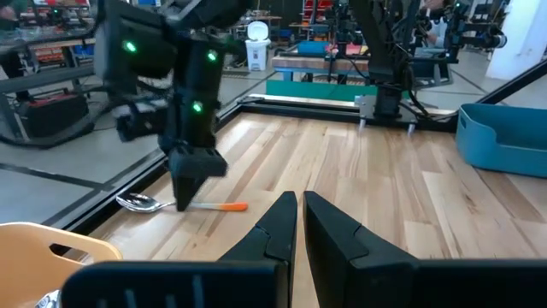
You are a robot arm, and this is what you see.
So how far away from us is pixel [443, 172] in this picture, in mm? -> approximately 460 mm
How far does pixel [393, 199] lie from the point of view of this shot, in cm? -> approximately 39.3 cm
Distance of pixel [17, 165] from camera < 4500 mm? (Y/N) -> Y
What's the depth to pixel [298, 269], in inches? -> approximately 11.2 in
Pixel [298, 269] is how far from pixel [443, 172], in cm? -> approximately 32.4 cm
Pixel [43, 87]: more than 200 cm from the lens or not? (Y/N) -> Y
